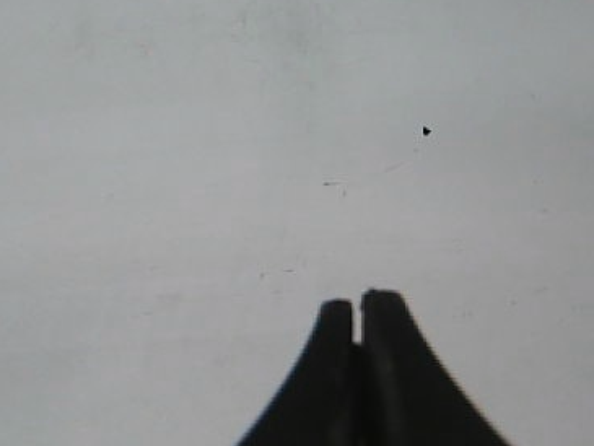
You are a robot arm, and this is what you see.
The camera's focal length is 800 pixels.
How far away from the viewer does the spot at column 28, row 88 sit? 45.0 centimeters
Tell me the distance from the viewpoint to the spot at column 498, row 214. 37.8 centimeters
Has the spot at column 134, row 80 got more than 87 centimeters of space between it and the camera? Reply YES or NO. NO
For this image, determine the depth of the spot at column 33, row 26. 47.3 centimeters
